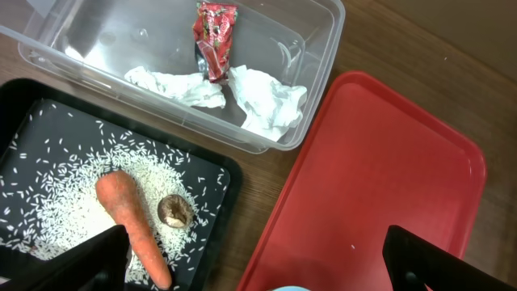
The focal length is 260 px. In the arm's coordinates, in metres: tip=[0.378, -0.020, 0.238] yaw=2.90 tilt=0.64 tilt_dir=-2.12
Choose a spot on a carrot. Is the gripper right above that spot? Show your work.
Carrot: at (115, 187)
Where the gripper would land: (215, 200)
Offset right in the picture ≈ -0.108 m
Offset up in the picture ≈ 0.016 m
Picture right, in the arm's axes = (cos(yaw), sin(yaw)) = (cos(2.90), sin(2.90)) = (-0.971, 0.239)
Picture up, in the arm's axes = (-sin(yaw), cos(yaw)) = (-0.239, -0.971)
Move = offset right × picture right + offset up × picture up = -0.108 × (-0.971, 0.239) + 0.016 × (-0.239, -0.971) = (0.101, -0.041) m
Goal = tip + move = (0.378, -0.020) + (0.101, -0.041) = (0.479, -0.061) m
Distance to move = √(0.101² + (-0.041)²) = 0.109 m
Lined up (within 0.02 m)? 0.109 ≥ 0.02, so no
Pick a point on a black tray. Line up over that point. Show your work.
Black tray: at (26, 95)
Where the gripper would land: (215, 200)
Offset right in the picture ≈ -0.215 m
Offset up in the picture ≈ 0.116 m
Picture right, in the arm's axes = (cos(yaw), sin(yaw)) = (cos(2.90), sin(2.90)) = (-0.971, 0.239)
Picture up, in the arm's axes = (-sin(yaw), cos(yaw)) = (-0.239, -0.971)
Move = offset right × picture right + offset up × picture up = -0.215 × (-0.971, 0.239) + 0.116 × (-0.239, -0.971) = (0.181, -0.164) m
Goal = tip + move = (0.378, -0.020) + (0.181, -0.164) = (0.559, -0.184) m
Distance to move = √(0.181² + (-0.164)²) = 0.244 m
Lined up before the move (within 0.02 m)? 0.244 ≥ 0.02, so no
